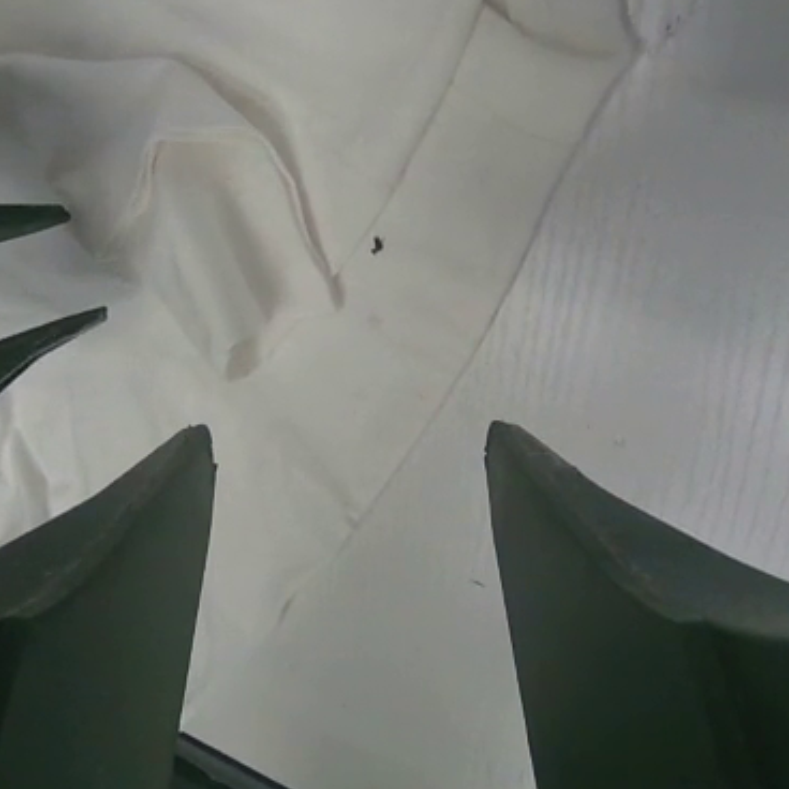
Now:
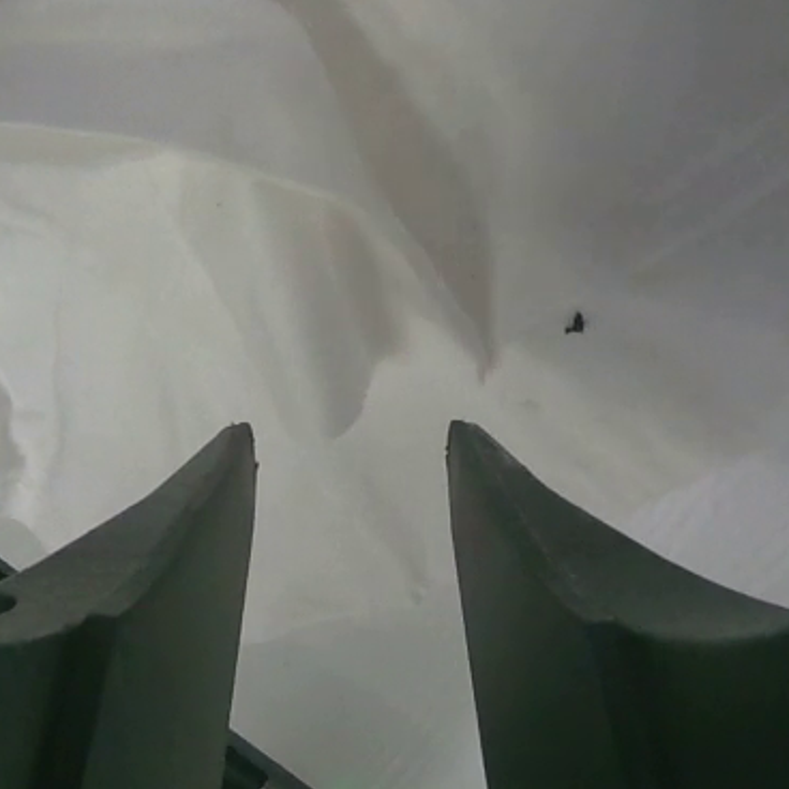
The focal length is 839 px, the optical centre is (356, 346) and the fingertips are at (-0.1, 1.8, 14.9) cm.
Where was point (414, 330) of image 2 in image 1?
[289, 280]
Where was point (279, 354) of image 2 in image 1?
[209, 336]
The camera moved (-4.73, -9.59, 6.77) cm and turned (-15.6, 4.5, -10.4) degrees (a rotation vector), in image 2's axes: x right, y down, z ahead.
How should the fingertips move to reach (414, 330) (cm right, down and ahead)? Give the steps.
Same point in image 1: (289, 280)
Lens distortion: small
With the camera's turn undone = (289, 280) rotated by (15.6, -4.5, 10.4) degrees = (251, 20)
Disparity in y = 20 - 330 = -310 px
Pixels from centre = 20 - 346 = -326 px
Depth = (focal length * move down - pixels from centre * move ahead) / disparity = (839 * (-9.59) - (-326) * 6.77) / (-310) = (-8046.01 - (-2207.02)) / (-310) = -5838.99 / (-310) = 18.8 cm
Right of the camera = (x - centre x) * depth / focal length = (414 - 356) * 18.8 / 839 = 1.3 cm
Down from the camera = (y - centre y) * depth / focal length = (330 - 346) * 18.8 / 839 = -0.4 cm
From the fingertips = (right, down, depth) - fingertips = (1.3, -0.4, 18.8) - (-0.1, 1.8, 14.9) = (1.4, -2.2, 3.9) cm
Between the fingers? no
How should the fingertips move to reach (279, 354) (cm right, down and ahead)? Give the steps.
Same point in image 1: (209, 336)
Lens distortion: small
With the camera's turn undone = (209, 336) rotated by (15.6, -4.5, 10.4) degrees = (158, 65)
Disparity in y = 65 - 354 = -289 px
Pixels from centre = 65 - 346 = -281 px
Depth = (focal length * move down - pixels from centre * move ahead) / disparity = (839 * (-9.59) - (-281) * 6.77) / (-289) = (-8046.01 - (-1902.37)) / (-289) = -6143.64 / (-289) = 21.3 cm
Right of the camera = (x - centre x) * depth / focal length = (279 - 356) * 21.3 / 839 = -2.0 cm
Down from the camera = (y - centre y) * depth / focal length = (354 - 346) * 21.3 / 839 = 0.2 cm
From the fingertips = (right, down, depth) - fingertips = (-2.0, 0.2, 21.3) - (-0.1, 1.8, 14.9) = (-1.9, -1.6, 6.4) cm
Between the fingers? no
